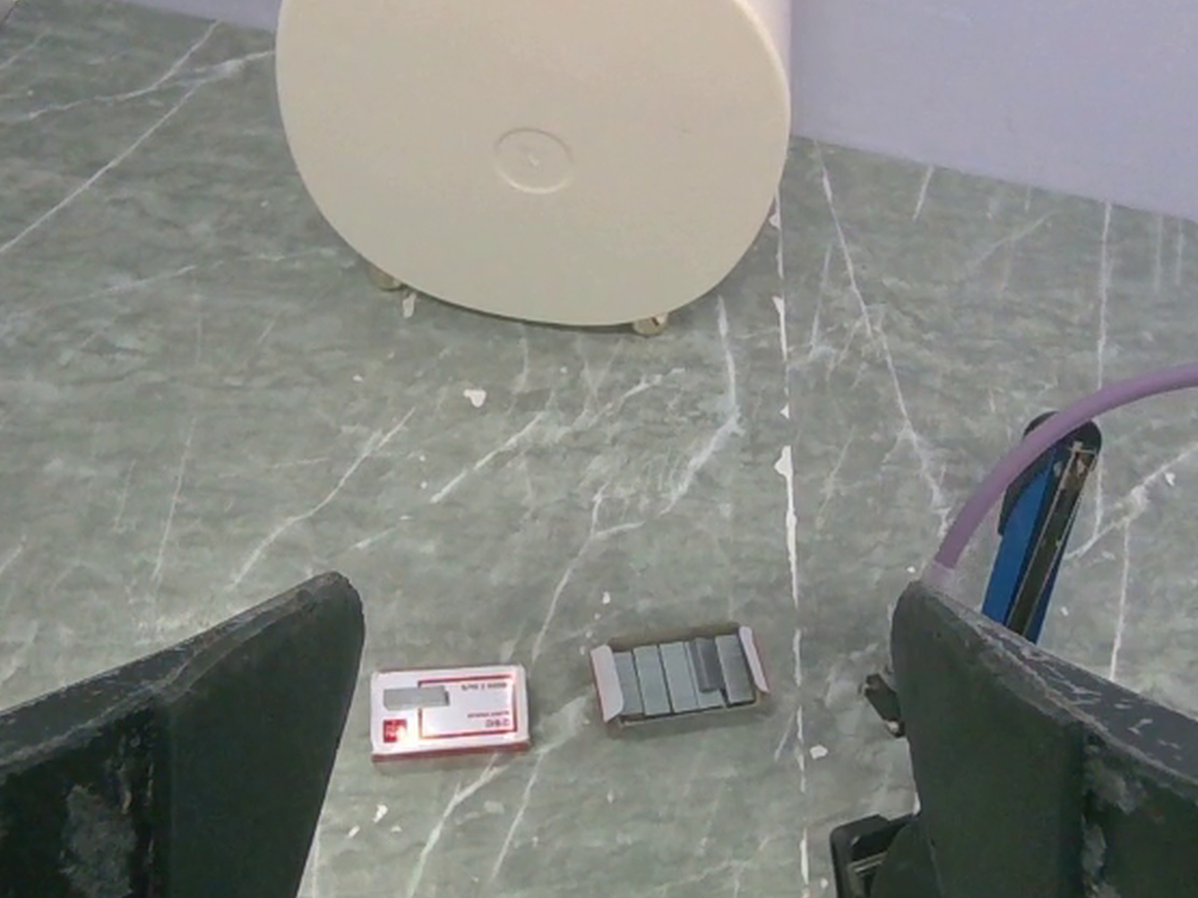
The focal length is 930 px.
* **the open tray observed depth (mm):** 453
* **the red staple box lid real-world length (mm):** 69
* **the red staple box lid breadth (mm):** 37
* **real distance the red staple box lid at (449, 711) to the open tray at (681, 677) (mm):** 112
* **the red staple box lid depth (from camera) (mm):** 412
